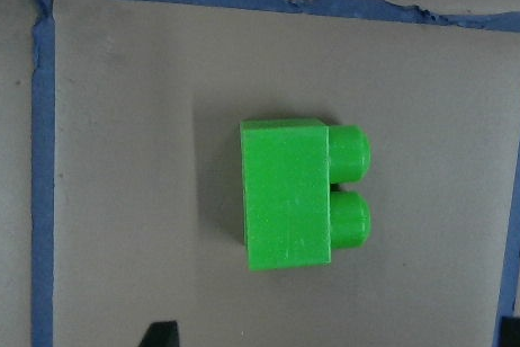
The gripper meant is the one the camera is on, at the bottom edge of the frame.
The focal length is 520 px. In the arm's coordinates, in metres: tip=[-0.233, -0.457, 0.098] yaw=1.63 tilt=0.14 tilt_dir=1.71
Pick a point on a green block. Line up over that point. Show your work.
Green block: pixel (298, 220)
Going straight down, the gripper lands at: (303, 260)
Error right in the picture ≈ -0.001 m
Error up in the picture ≈ 0.019 m
Picture right, in the arm's axes = (cos(yaw), sin(yaw)) = (cos(1.63), sin(1.63)) = (-0.059, 0.998)
Picture up, in the arm's axes = (-sin(yaw), cos(yaw)) = (-0.998, -0.059)
Move = error right * picture right + error up * picture up = -0.001 * (-0.059, 0.998) + 0.019 * (-0.998, -0.059) = (-0.019, -0.002) m
Target = tip + move = (-0.233, -0.457) + (-0.019, -0.002) = (-0.252, -0.459) m
Distance to move = sqrt((-0.019)^2 + (-0.002)^2) = 0.019 m
Lined up before the move (within 0.02 m)? 0.019 < 0.02, so yes
